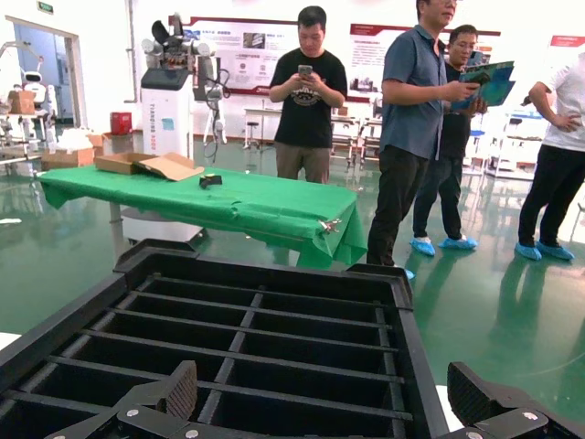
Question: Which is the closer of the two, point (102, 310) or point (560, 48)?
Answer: Point (102, 310).

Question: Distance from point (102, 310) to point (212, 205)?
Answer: 0.820 m.

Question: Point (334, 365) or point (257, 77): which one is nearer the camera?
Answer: Point (334, 365).

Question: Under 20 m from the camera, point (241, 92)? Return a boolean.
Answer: True

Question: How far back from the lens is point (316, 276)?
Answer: 0.444 m.

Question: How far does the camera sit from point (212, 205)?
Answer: 1.169 m.

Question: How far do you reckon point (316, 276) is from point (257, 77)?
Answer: 7.398 m.

